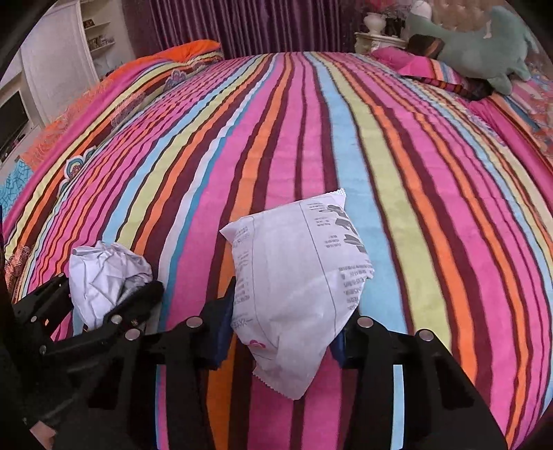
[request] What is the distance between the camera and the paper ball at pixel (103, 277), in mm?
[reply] 96 mm
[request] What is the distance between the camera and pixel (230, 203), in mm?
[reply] 190 mm
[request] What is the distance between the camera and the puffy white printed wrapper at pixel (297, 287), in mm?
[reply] 85 mm
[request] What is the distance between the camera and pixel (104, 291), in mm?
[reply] 93 mm
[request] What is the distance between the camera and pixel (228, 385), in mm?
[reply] 102 mm
